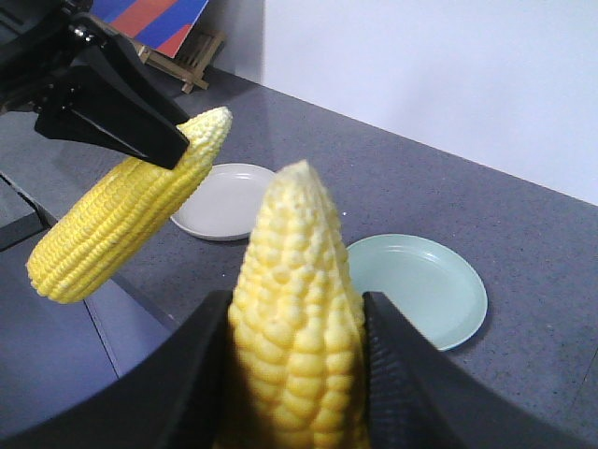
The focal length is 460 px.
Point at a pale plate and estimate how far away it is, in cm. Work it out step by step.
Position in the image: (426, 280)
Opposite edges: (361, 240), (480, 324)
Apparent span = sqrt((480 - 361)^2 + (324 - 240)^2) = 146 px
Real span: about 20.0 cm
Distance = focal length * real span / apparent span = 460 * 20.0 / 146 = 63.0 cm
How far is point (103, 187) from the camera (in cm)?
31.2
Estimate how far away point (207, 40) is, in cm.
121.9
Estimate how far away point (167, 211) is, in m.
0.317
